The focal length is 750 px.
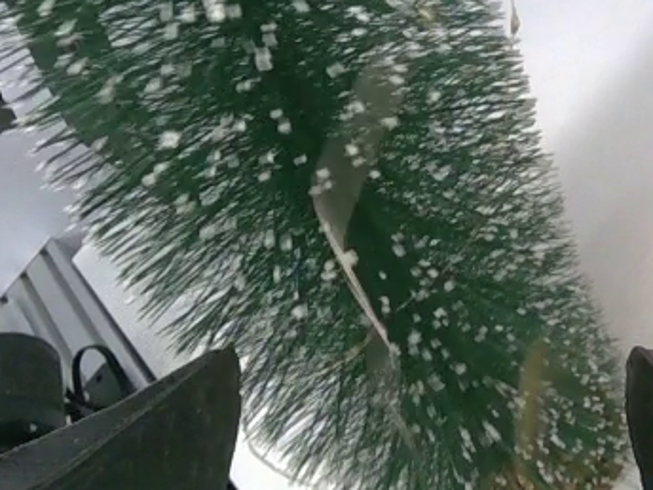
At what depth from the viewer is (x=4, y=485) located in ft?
0.283

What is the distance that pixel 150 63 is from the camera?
15.6cm

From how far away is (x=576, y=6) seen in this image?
0.502m

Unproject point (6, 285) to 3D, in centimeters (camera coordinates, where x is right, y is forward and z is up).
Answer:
(-31.0, 77.6, -4.1)

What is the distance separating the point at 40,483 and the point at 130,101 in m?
0.092

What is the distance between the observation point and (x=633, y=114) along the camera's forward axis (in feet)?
1.407

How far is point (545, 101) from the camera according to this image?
0.476 metres

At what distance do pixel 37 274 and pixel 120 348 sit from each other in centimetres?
18.4

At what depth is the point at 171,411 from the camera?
0.380ft

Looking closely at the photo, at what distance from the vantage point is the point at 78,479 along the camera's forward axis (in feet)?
0.290

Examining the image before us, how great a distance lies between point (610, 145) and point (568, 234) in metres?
0.063

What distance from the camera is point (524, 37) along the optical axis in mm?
518

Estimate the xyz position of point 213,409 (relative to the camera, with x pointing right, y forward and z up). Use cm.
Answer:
(-2.0, 13.5, -2.9)

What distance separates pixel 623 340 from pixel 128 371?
38.8 cm

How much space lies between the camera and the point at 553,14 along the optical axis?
1.677ft

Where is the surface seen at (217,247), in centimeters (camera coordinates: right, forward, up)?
(-2.4, 17.4, -0.1)
